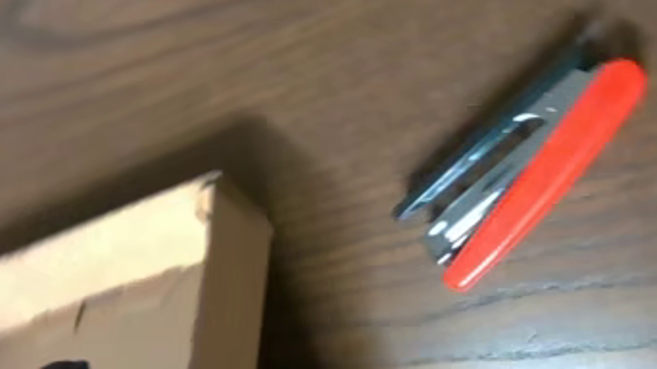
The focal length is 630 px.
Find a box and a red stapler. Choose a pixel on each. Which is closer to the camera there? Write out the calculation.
Box: pixel (127, 296), depth ≈ 29.5 cm
Red stapler: pixel (558, 122), depth ≈ 21.5 cm
Comparison: 21.5 < 29.5
Closer: red stapler
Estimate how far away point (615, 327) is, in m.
0.235
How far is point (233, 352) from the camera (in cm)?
22.3
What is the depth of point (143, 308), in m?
0.284
